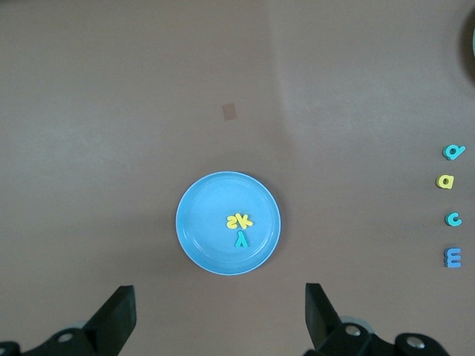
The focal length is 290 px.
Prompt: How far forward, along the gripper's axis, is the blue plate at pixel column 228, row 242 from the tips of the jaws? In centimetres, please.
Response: 38.9

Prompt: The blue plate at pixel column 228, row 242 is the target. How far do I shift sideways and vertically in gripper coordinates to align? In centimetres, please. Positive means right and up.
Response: [-1.3, -9.2]

